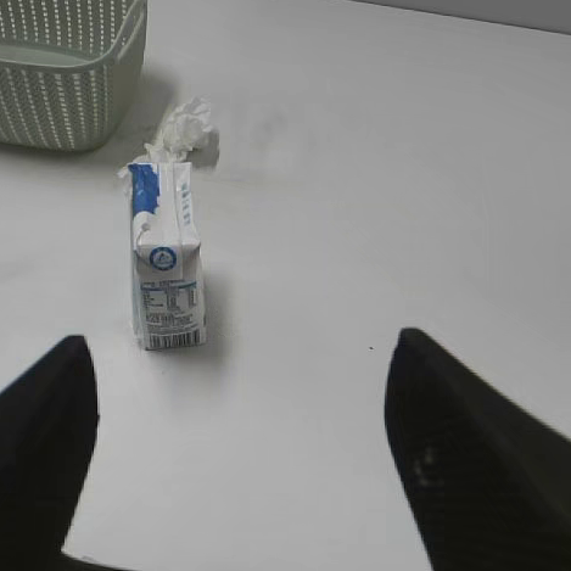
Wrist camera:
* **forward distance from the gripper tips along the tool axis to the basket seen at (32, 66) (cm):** 30.9
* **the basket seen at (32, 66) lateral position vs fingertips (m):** left: 0.133
